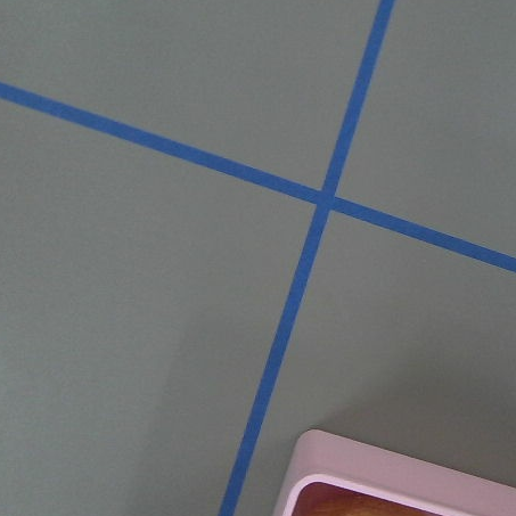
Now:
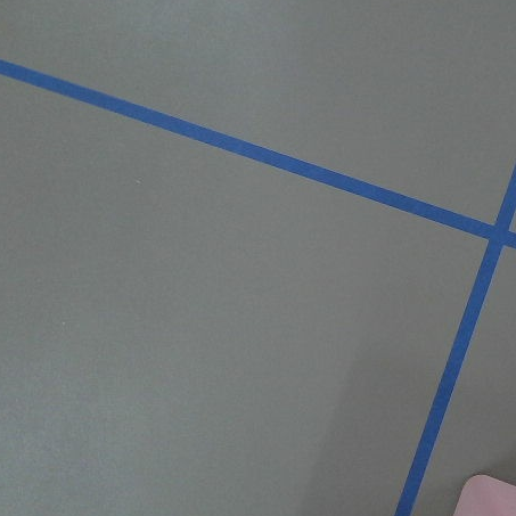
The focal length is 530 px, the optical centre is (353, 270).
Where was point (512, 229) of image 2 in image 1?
[338, 194]
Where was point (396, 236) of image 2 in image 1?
[225, 201]
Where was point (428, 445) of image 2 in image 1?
[263, 405]
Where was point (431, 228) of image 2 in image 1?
[259, 193]
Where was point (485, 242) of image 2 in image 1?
[313, 206]
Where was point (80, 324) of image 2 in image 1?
out of view
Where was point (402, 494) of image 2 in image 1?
[239, 454]
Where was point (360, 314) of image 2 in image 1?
[190, 281]
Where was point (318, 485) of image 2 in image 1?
[153, 452]
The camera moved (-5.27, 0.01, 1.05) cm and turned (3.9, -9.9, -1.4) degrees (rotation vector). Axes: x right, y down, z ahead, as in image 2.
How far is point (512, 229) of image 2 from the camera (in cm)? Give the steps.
Match in image 1: (338, 194)
Lens distortion: small
Corrected for the turn = (338, 194) rotated by (-3.9, 9.9, 1.4) degrees = (431, 231)
Disparity in x = 431 - 512 = -81 px
Pixels from centre = 431 - 353 = 78 px
Depth = (focal length * move right - pixels from centre * move ahead) / disparity = (530 * (-5.27) - 78 * 1.05) / (-81) = (-2793.1 - 81.9) / (-81) = -2875 / (-81) = 35.5 cm
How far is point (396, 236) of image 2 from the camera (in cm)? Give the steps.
Match in image 1: (225, 201)
Lens distortion: small
Corrected for the turn = (225, 201) rotated by (-3.9, 9.9, 1.4) degrees = (321, 237)
Disparity in x = 321 - 396 = -75 px
Pixels from centre = 321 - 353 = -32 px
Depth = (focal length * move right - pixels from centre * move ahead) / disparity = (530 * (-5.27) - (-32) * 1.05) / (-75) = (-2793.1 - (-33.6)) / (-75) = -2759.5 / (-75) = 36.8 cm
